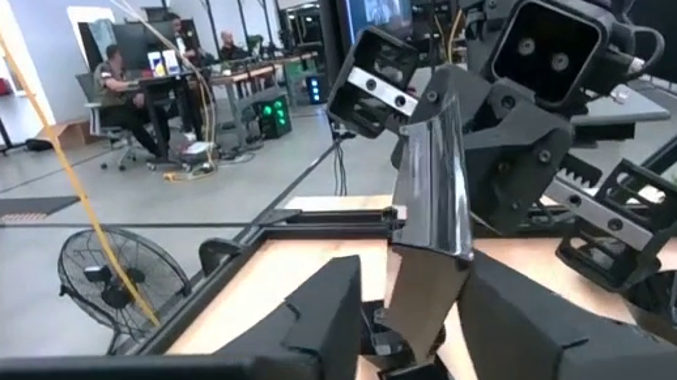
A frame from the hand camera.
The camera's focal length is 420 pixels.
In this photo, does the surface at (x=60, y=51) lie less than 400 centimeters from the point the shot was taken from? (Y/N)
N
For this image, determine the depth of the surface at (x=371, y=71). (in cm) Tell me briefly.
24.4 centimeters or so.
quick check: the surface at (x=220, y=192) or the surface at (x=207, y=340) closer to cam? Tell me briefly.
I'd say the surface at (x=207, y=340).
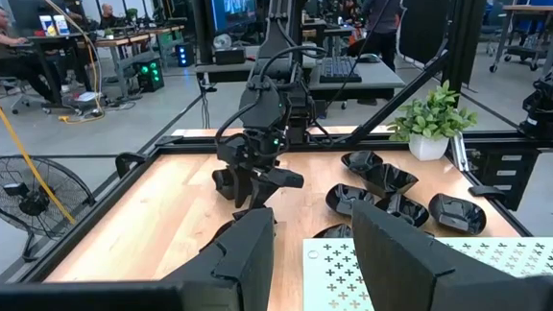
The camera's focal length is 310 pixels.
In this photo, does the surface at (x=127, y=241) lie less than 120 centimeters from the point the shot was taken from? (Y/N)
Y
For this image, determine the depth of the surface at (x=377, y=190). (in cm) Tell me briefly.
59.7 centimeters or so.
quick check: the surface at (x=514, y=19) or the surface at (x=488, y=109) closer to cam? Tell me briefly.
I'd say the surface at (x=488, y=109).
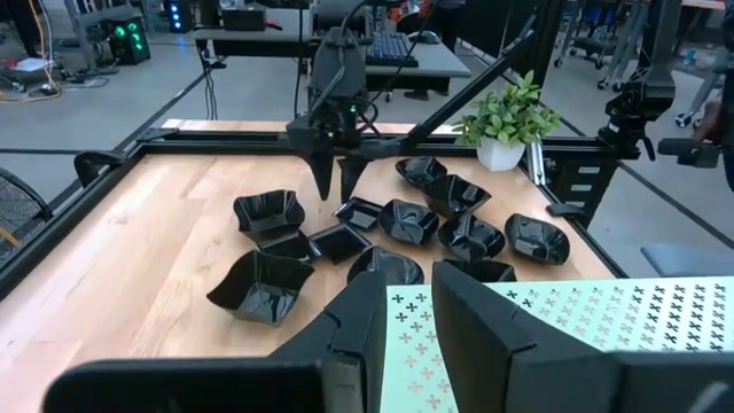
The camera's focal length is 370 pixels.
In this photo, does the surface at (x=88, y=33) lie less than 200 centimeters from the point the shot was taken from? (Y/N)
N
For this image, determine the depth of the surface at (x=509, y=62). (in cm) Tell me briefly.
67.1 centimeters or so.
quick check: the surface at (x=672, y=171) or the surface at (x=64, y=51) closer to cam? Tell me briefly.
I'd say the surface at (x=672, y=171).
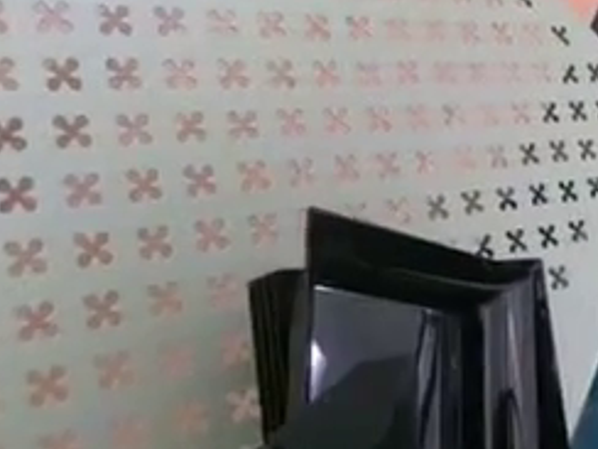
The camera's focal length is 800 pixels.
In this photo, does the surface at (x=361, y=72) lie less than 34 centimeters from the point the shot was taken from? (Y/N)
Y
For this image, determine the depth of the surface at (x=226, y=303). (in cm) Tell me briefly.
16.4 centimeters or so.
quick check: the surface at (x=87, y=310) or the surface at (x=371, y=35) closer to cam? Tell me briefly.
I'd say the surface at (x=87, y=310).
